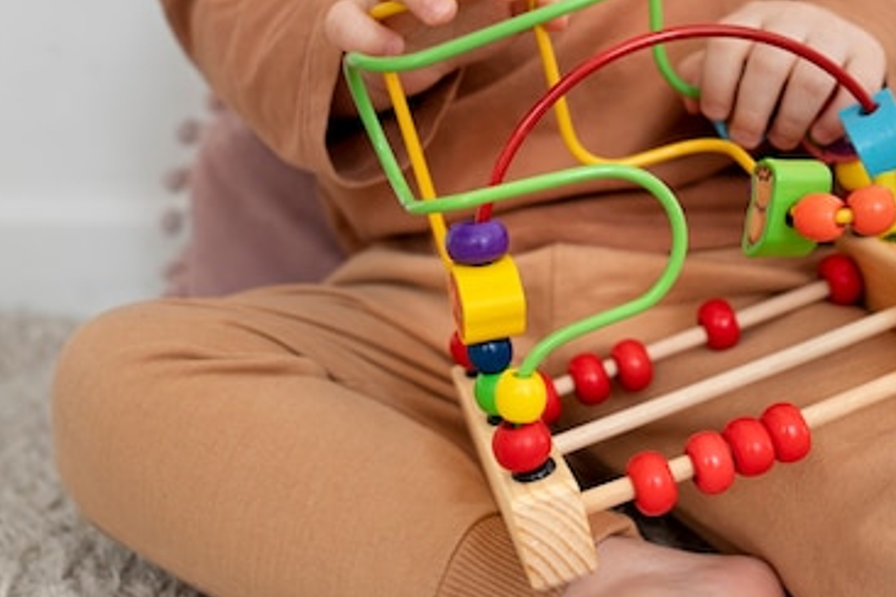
[INFO] the abacus rod at column 811, row 417 range from camera: 82 cm
[INFO] measured distance the bead maze toy at column 784, row 216 to the surface at column 882, row 152: 4 cm
[INFO] estimated depth of the bead maze toy at column 784, row 216: 83 cm
[INFO] the surface at column 882, row 152 depth estimate: 84 cm
[INFO] depth reading for the green wire at column 586, row 172: 77 cm
[INFO] sensor-to-yellow wire at column 410, row 118 distance: 83 cm
[INFO] lens-to-surface at column 356, row 546 distance: 83 cm
[INFO] the red wire at column 652, row 42 range from camera: 80 cm
